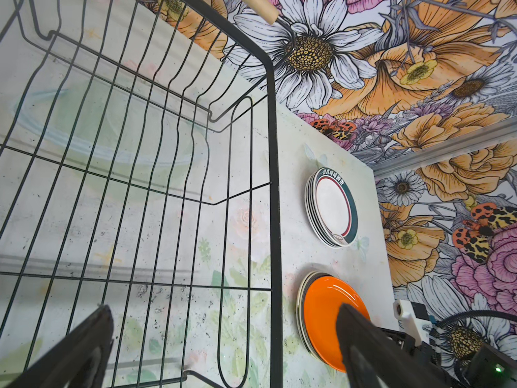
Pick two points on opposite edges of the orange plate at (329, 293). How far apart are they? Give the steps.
Actual span ~ 14.9 cm
Edge pixels: (316, 351), (347, 284)
Span in the image = sqrt((347 - 316)**2 + (351 - 284)**2) = 74 px
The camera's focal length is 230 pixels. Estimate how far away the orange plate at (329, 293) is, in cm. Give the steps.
Depth = focal length * actual span / span in the image = 230 * 14.9 / 74 = 46.3 cm
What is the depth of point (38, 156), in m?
0.268
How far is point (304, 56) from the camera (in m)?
0.496
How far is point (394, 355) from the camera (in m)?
0.069
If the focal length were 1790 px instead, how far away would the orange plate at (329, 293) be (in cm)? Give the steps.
Depth = focal length * actual span / span in the image = 1790 * 14.9 / 74 = 360.4 cm
